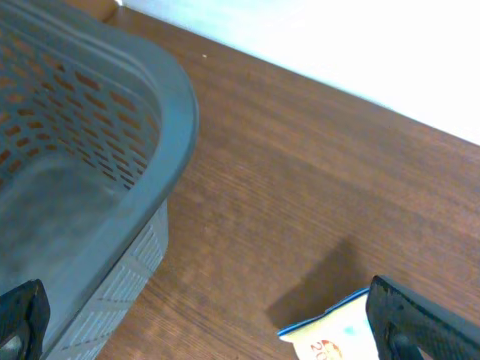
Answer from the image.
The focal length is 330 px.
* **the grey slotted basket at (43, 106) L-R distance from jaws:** Left by 186mm.
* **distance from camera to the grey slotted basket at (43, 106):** 358mm.
